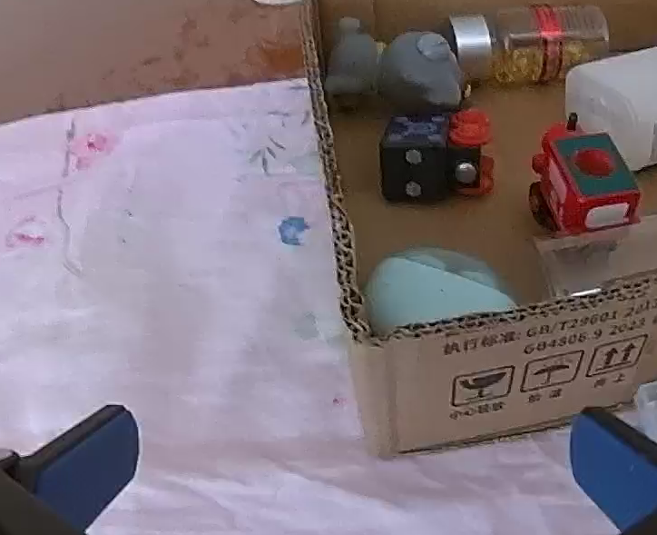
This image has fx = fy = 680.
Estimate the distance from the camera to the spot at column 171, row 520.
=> It's 231 mm away.
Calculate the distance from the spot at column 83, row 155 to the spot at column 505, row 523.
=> Roughly 304 mm in a straight line.
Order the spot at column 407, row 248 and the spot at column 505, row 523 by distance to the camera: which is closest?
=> The spot at column 505, row 523 is closer to the camera.
